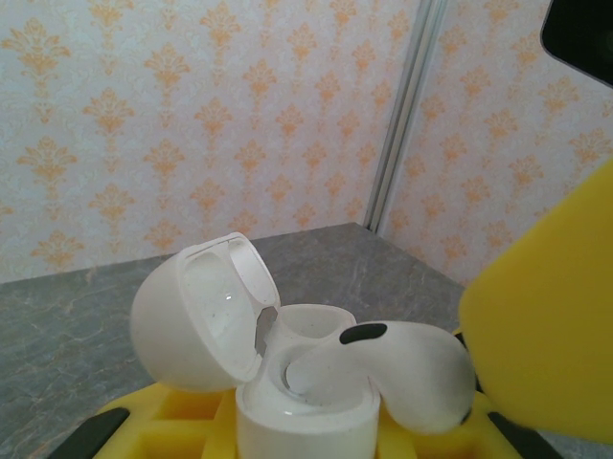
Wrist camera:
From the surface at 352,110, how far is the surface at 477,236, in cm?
34.0 cm
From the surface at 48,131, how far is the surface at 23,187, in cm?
7.6 cm
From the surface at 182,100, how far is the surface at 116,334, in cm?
31.8 cm
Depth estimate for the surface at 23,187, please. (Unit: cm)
45.2 cm
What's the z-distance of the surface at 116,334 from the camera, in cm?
43.4 cm
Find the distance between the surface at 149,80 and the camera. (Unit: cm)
48.7 cm
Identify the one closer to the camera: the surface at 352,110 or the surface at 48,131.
the surface at 48,131
